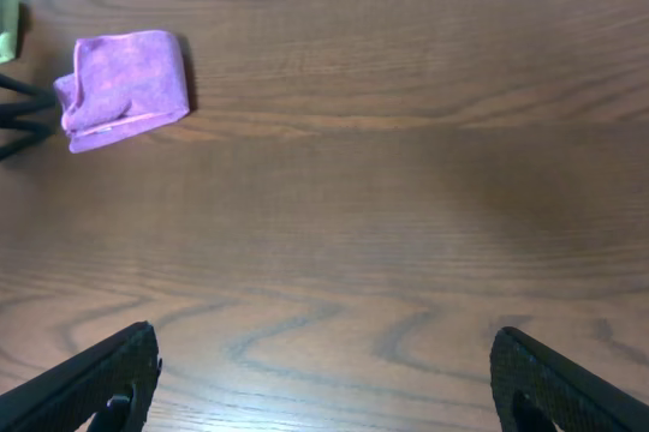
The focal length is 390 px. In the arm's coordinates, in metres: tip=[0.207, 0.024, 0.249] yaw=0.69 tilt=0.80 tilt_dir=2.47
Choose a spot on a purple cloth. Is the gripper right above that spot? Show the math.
Purple cloth: at (123, 96)
Spot straight below the gripper: (384, 357)
Error right in the image ≈ -0.271 m
Error up in the image ≈ 0.272 m
Image right, in the arm's axes = (cos(yaw), sin(yaw)) = (cos(0.69), sin(0.69)) = (0.771, 0.637)
Image up, in the arm's axes = (-sin(yaw), cos(yaw)) = (-0.637, 0.771)
Move = error right × image right + error up × image up = -0.271 × (0.771, 0.637) + 0.272 × (-0.637, 0.771) = (-0.382, 0.037) m
New position = tip + move = (0.207, 0.024) + (-0.382, 0.037) = (-0.175, 0.061) m
Distance to move = √((-0.382)² + 0.037²) = 0.384 m
Lined up (within 0.02 m)? 0.384 ≥ 0.02, so no
